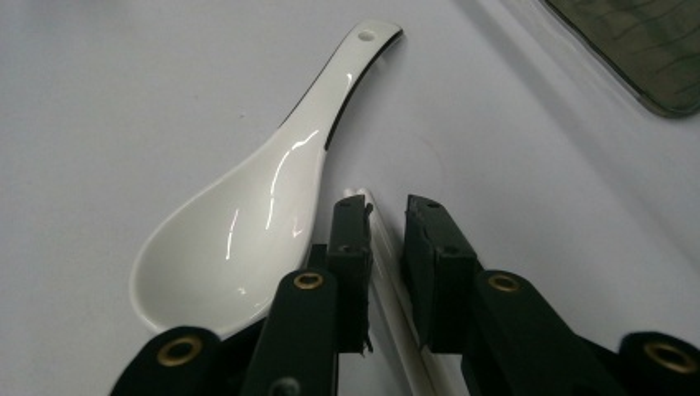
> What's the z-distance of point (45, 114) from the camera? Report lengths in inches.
Approximately 5.7 inches.
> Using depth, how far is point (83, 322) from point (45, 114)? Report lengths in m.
Roughly 0.090 meters in a straight line.
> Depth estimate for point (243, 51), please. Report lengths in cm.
That's 15.0 centimeters.
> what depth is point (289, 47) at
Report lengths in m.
The camera is 0.149 meters from point (289, 47).
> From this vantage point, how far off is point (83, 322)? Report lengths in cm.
I'd estimate 11.0 centimeters.
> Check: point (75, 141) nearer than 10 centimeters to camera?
no
